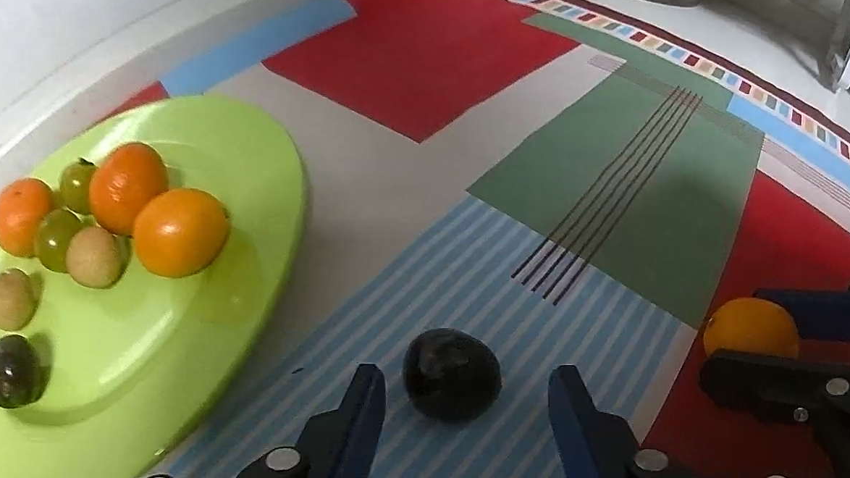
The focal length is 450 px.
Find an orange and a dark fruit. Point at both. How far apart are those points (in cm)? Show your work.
Orange: at (179, 230), depth ≈ 12.9 cm
Dark fruit: at (453, 380), depth ≈ 11.2 cm
Gap in the image plane ≈ 10.3 cm
Depth gap = 12.9 − 11.2 = 1.7 cm
Straight-line distance = √(gap in the image plane² + depth gap²) = √(10.3² + 1.7²) = 10.4 cm
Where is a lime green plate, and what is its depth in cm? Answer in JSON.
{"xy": [147, 351], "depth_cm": 12.6}
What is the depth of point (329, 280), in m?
0.155
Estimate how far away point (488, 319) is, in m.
0.147
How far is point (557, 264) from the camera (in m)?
0.163
